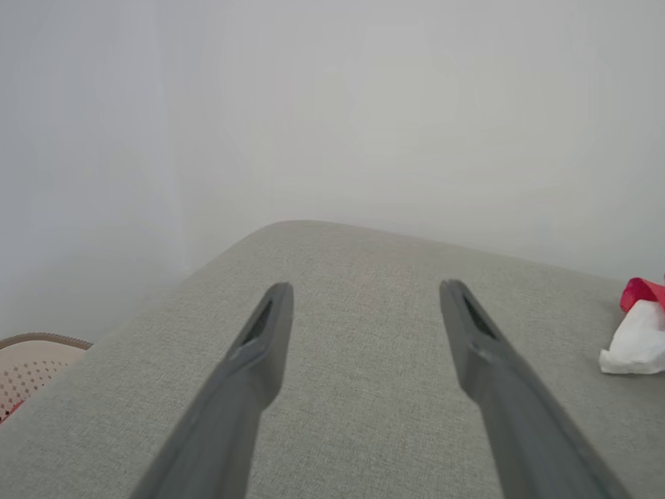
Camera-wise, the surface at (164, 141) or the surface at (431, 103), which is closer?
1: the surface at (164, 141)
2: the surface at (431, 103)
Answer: 2
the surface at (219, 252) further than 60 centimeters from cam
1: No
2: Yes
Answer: 2
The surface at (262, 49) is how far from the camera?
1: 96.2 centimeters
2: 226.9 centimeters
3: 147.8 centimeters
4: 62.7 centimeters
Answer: 4
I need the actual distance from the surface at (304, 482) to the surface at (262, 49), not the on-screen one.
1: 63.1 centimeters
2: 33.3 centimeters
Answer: 1
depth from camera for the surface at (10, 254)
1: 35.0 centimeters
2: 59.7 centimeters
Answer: 2
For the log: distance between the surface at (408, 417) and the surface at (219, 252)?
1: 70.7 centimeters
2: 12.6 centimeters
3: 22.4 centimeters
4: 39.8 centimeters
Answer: 1
